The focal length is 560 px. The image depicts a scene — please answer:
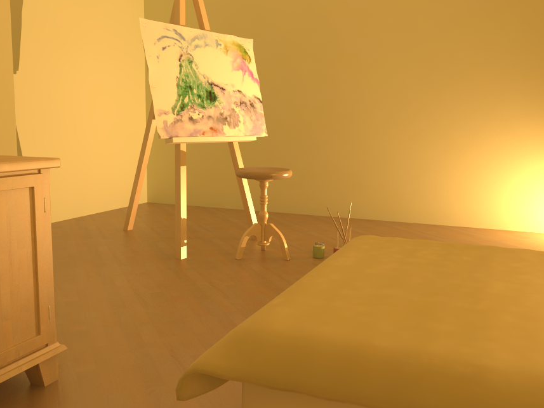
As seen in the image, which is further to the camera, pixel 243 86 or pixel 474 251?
pixel 243 86

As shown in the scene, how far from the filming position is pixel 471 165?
4.59 m

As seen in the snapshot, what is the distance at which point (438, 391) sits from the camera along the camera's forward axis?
97 cm

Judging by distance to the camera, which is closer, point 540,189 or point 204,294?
point 204,294

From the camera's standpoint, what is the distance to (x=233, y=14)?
5207 millimetres

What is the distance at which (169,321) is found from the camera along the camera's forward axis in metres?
2.37

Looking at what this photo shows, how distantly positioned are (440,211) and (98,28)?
3.37 metres

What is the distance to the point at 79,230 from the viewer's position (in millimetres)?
4286

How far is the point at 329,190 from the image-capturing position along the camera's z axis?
5074 mm

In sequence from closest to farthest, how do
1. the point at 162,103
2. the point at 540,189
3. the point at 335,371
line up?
1. the point at 335,371
2. the point at 162,103
3. the point at 540,189

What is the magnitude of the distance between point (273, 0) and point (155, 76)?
2126 mm

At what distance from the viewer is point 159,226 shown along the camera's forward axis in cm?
452

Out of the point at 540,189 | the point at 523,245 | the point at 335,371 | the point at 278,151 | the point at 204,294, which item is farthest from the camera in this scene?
the point at 278,151

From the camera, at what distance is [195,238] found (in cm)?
407

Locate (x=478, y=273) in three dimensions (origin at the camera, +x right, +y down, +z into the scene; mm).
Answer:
(579, 194, 1587)

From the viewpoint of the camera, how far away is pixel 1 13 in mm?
2336

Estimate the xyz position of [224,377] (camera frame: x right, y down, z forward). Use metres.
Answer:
(-0.09, 0.34, 1.09)

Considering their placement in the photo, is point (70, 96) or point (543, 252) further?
point (70, 96)

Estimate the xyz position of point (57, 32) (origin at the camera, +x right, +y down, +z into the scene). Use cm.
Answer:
(-173, -139, 451)

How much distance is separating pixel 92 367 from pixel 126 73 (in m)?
3.96

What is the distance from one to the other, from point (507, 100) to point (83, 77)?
3503 millimetres

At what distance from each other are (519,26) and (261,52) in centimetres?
216

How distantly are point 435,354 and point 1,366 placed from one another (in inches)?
48.8
